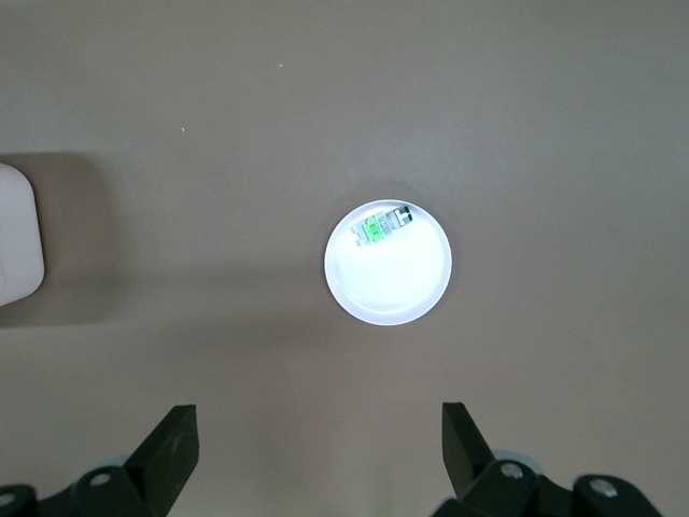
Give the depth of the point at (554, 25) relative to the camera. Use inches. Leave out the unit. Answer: 22.7
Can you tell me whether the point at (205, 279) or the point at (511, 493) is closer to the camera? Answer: point at (511, 493)
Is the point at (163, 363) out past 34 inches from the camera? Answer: no
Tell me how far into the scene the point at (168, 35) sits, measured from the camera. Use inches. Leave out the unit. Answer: 22.9
